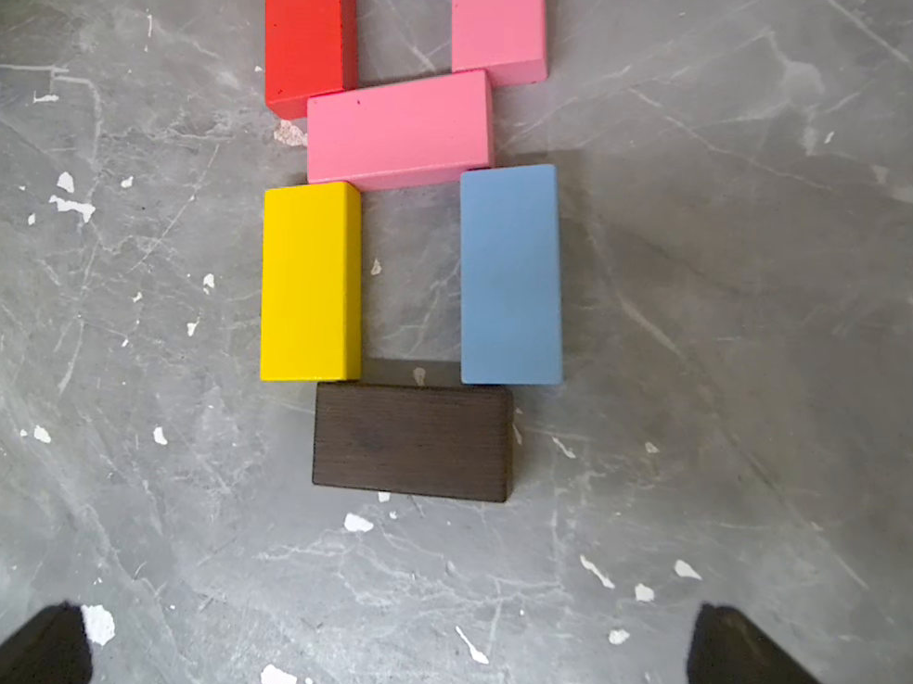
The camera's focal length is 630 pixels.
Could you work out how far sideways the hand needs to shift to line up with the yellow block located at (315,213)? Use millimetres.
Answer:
left 21 millimetres
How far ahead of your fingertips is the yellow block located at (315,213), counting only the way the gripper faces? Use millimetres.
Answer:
129 millimetres
